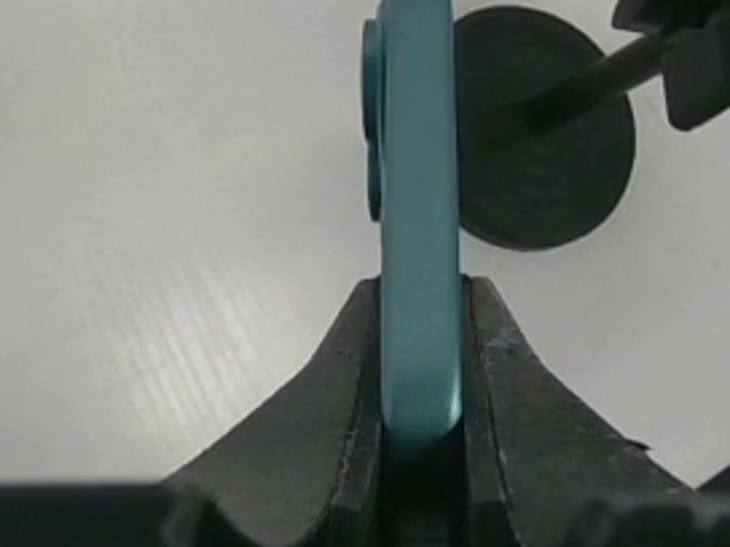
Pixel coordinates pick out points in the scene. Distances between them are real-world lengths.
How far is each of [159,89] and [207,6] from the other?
4.2 cm

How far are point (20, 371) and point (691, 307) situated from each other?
0.973ft

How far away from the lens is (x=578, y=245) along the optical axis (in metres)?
0.476

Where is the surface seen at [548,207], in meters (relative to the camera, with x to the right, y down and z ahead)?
(0.081, -0.029, 0.458)

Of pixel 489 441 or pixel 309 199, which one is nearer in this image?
pixel 489 441

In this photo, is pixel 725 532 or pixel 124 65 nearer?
pixel 725 532

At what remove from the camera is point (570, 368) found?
467 mm

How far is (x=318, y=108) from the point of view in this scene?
44.3 cm

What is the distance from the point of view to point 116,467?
0.398 meters

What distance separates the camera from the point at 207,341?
16.36 inches

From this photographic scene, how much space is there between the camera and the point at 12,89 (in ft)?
1.324

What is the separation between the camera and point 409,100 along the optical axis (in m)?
0.121

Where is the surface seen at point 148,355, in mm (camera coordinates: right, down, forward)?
(-81, 30, 408)

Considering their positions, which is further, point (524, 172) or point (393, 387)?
point (524, 172)

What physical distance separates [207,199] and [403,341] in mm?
324

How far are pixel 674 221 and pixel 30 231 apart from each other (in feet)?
0.949

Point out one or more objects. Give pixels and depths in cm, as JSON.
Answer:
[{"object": "phone", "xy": [414, 164], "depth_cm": 11.8}]

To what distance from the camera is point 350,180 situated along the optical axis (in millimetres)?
444
